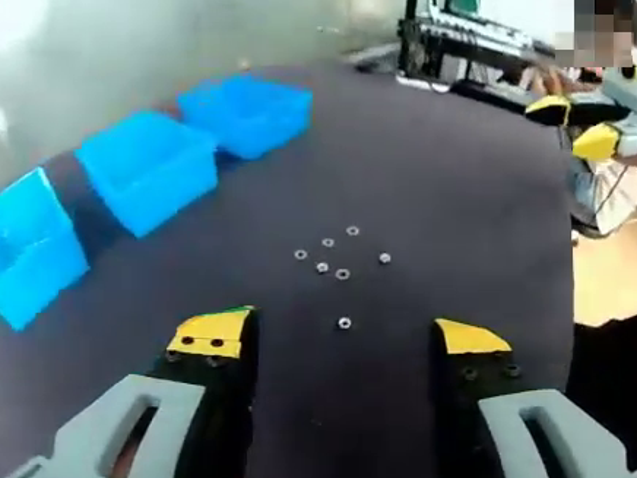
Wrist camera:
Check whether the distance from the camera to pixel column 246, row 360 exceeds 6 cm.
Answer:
Yes.
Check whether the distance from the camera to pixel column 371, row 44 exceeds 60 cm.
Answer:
Yes.
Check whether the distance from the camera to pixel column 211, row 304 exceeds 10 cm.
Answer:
Yes.
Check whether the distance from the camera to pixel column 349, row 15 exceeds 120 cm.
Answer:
No.
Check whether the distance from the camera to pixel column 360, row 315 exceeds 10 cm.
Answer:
Yes.
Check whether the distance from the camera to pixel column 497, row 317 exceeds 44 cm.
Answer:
No.
